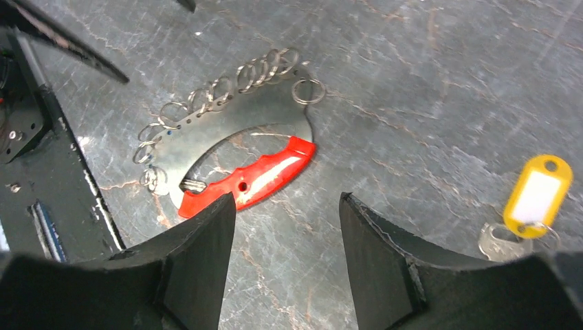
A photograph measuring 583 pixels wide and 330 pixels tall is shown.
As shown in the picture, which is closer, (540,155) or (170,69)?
(540,155)

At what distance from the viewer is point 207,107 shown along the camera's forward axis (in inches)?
9.49

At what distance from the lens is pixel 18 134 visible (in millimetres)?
300

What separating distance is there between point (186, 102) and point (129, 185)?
88mm

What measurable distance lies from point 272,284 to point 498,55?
0.678 ft

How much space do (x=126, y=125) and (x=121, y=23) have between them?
0.107m

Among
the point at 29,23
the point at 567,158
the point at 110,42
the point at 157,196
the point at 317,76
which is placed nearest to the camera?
the point at 29,23

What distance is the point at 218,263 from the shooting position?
4.41 inches

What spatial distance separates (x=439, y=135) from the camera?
0.608ft

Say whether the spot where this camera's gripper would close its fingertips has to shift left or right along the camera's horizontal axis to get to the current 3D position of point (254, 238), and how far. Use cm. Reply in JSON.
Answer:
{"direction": "left", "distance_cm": 2.4}

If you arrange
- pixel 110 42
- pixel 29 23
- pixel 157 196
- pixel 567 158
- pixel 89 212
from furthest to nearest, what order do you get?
pixel 110 42 → pixel 89 212 → pixel 157 196 → pixel 567 158 → pixel 29 23

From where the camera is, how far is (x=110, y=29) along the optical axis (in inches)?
11.56

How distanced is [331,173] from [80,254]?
9.36 inches

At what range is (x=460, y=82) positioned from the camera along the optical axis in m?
0.186

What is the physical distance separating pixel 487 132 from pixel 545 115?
1.21 inches

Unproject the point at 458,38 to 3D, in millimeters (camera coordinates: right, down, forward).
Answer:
(108, -82, 189)

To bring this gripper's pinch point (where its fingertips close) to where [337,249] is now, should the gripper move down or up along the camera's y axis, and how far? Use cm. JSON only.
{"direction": "down", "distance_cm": 3.8}

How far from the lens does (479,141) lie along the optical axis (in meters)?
0.178

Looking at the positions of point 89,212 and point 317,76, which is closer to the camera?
point 317,76

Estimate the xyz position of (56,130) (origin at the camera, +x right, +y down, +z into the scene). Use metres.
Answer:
(-0.235, -0.035, 0.297)

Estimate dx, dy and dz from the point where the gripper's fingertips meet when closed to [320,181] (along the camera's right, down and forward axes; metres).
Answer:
(0.023, -0.006, 0.056)

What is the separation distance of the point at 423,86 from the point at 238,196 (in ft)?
0.480

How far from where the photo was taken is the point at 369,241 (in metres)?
0.093

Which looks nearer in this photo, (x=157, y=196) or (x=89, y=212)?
(x=157, y=196)

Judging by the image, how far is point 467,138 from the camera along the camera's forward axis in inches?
7.09

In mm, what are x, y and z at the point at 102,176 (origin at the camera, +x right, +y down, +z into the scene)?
(-172, 9, 270)

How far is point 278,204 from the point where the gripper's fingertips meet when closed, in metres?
0.064
